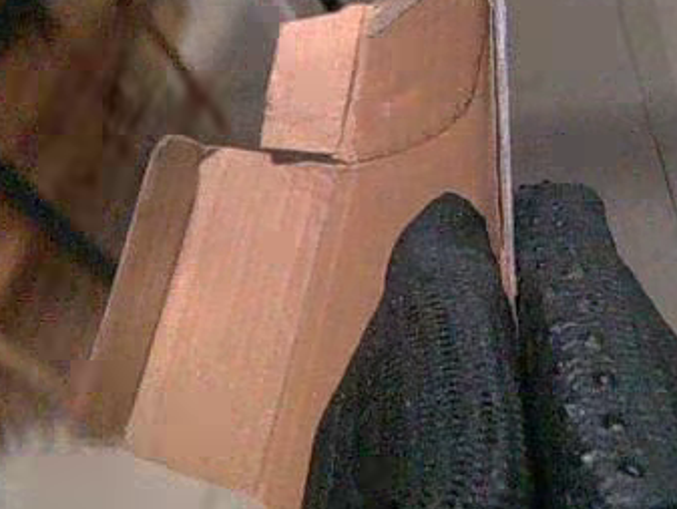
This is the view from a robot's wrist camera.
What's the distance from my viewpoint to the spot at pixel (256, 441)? approx. 8.3 in
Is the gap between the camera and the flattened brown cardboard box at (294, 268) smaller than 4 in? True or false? false
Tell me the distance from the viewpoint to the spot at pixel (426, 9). approx. 7.3 in
